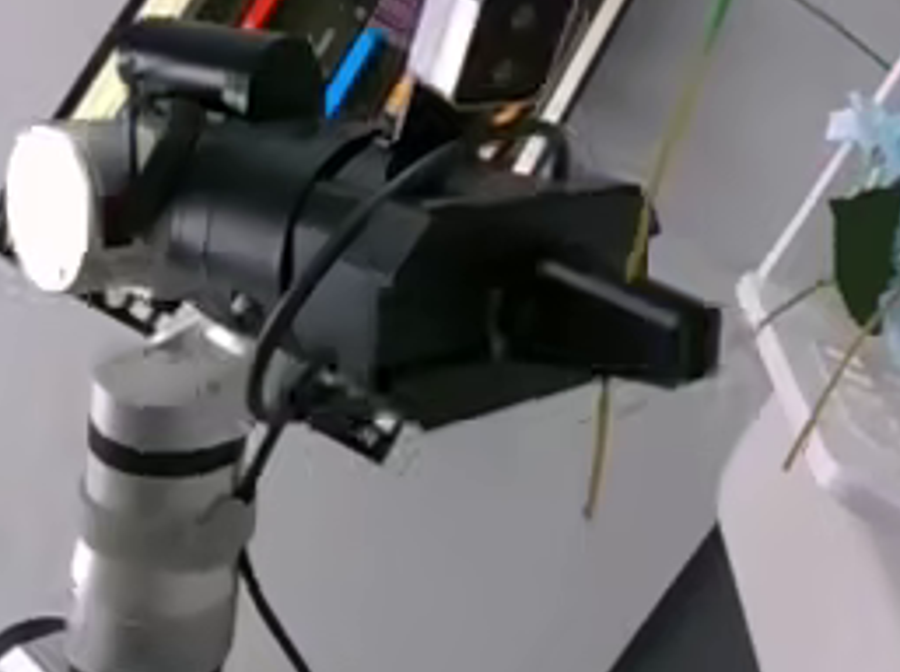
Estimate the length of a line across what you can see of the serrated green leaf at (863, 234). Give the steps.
Actual size ≈ 6.7 cm
Endpoints: (848, 311), (872, 191)
Size in the image = √((872 − 848)² + (311 − 191)²) = 122 px
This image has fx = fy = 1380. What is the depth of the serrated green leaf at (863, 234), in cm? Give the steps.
Distance = focal length × actual size ÷ size in the image = 1380 × 6.7 ÷ 122 = 75.8 cm
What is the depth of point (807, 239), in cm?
85.6
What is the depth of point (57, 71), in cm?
235.6
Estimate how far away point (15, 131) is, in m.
2.375
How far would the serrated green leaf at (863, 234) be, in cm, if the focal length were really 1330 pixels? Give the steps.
Distance = focal length × actual size ÷ size in the image = 1330 × 6.7 ÷ 122 = 73.0 cm
